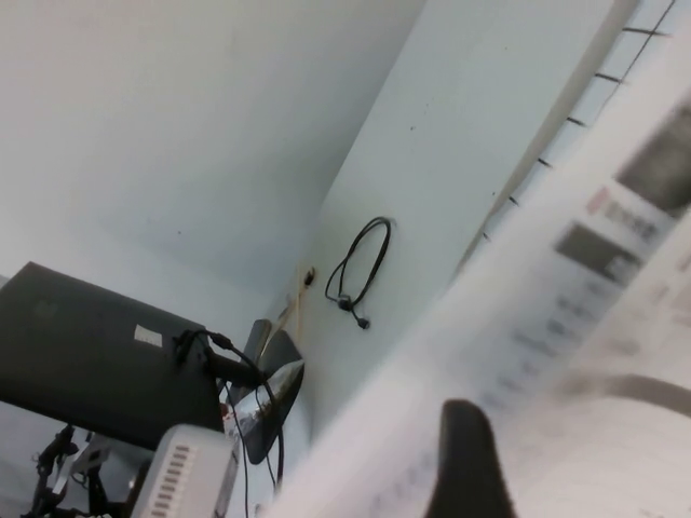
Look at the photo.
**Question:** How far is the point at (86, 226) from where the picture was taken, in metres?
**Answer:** 1.275 metres

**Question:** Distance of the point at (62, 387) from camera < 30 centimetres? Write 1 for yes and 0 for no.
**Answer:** 0

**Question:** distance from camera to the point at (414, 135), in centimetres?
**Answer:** 92.4 centimetres

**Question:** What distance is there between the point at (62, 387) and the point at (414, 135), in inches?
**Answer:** 21.9 inches

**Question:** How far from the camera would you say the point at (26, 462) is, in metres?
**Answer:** 2.871 metres

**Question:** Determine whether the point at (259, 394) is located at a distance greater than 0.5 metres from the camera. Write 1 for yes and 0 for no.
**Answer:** 1

